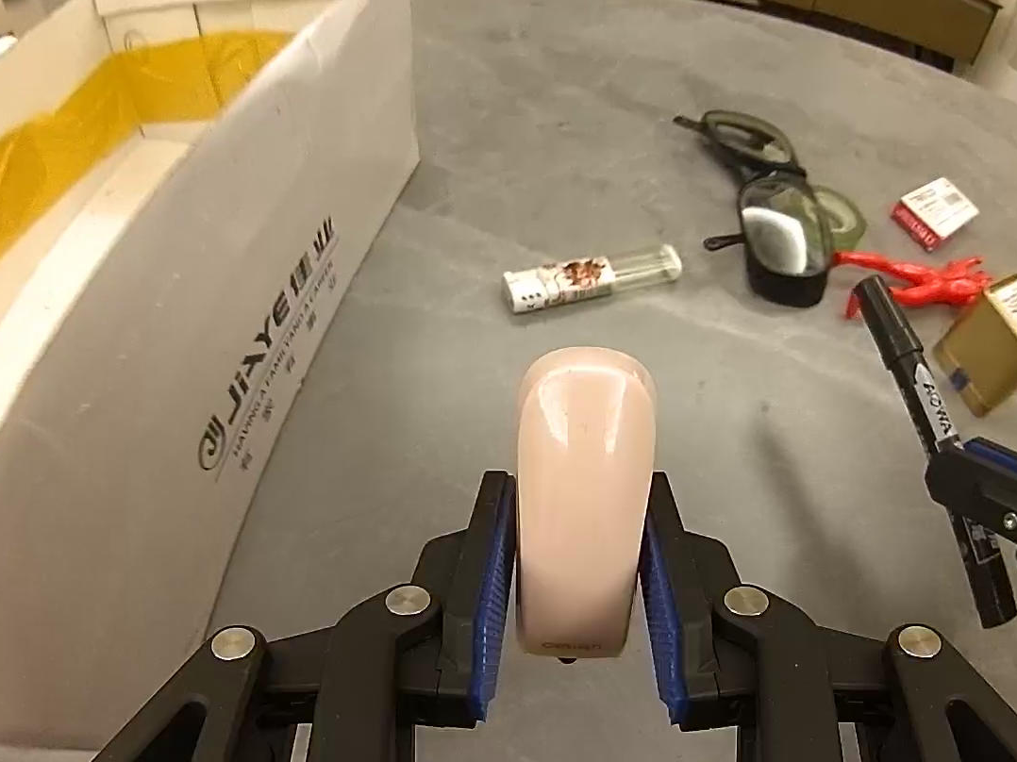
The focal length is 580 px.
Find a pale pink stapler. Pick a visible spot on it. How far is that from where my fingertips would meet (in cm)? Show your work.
Where the fingertips would meet: pixel (567, 491), depth ≈ 13.1 cm
Pale pink stapler: pixel (584, 400), depth ≈ 9.6 cm
Ahead = object depth - fingertip depth = 9.6 - 13.1 = -3.5 cm
Right of the fingertips ≈ 0.3 cm
Down from the fingertips ≈ -2.5 cm
Total distance = sqrt(ahead^2 + right^2 + down^2) = sqrt((-3.5)^2 + 0.3^2 + (-2.5)^2) = 4.3 cm
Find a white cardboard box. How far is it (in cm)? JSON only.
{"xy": [102, 400], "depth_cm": 10.0}
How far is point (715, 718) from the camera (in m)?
0.07
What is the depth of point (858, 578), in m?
0.19
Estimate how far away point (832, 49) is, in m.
0.48
